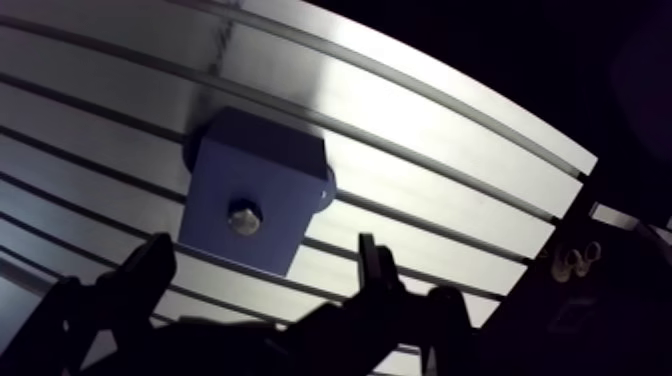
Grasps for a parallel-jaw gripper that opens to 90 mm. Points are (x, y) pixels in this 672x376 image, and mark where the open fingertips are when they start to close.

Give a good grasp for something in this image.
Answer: [[185, 172], [317, 218]]

